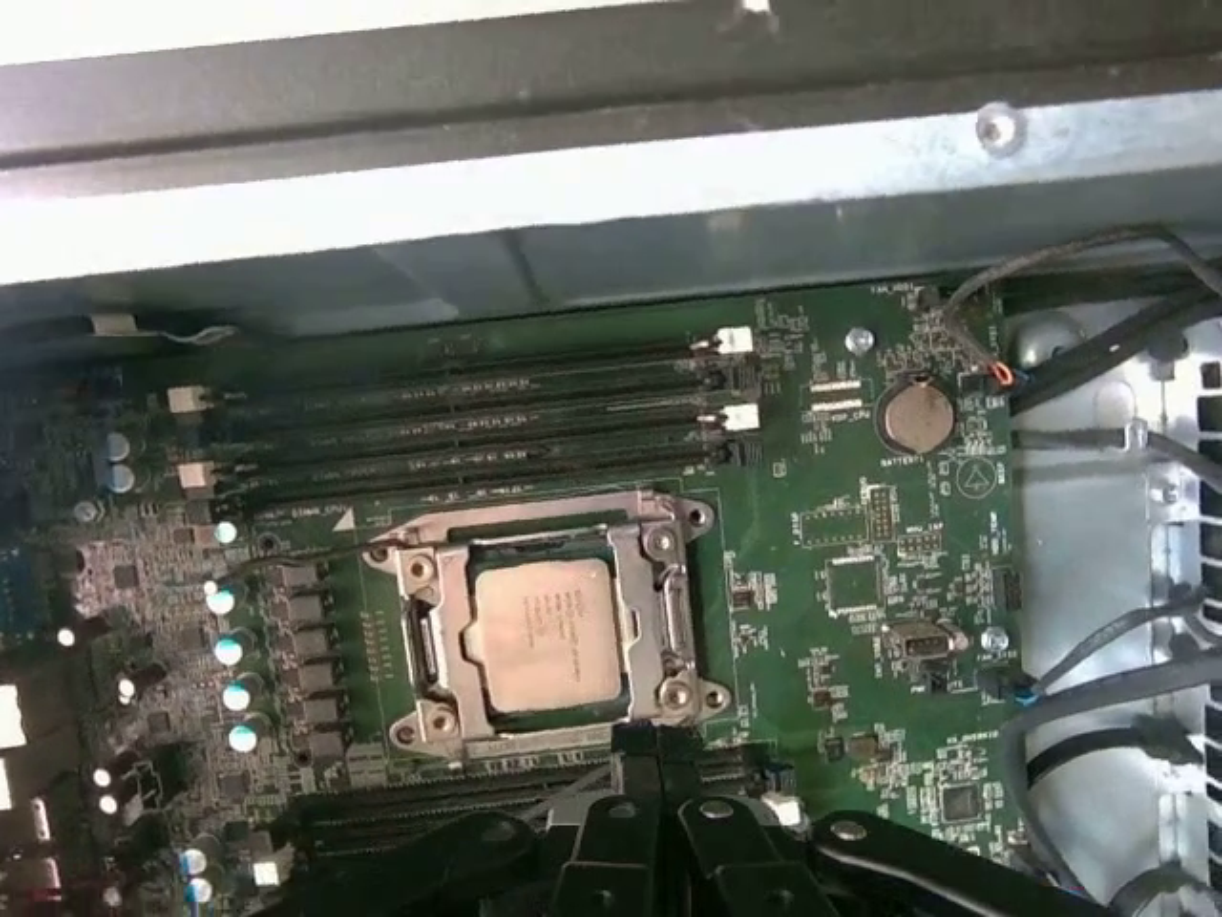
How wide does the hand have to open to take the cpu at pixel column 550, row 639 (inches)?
1.7 inches

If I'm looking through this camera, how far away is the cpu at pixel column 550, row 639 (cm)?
22.0 centimeters

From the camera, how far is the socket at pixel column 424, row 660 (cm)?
22.4 centimeters

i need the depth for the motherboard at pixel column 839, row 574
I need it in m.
0.230 meters

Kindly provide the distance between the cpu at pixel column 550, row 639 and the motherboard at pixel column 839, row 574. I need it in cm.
8.9 centimeters

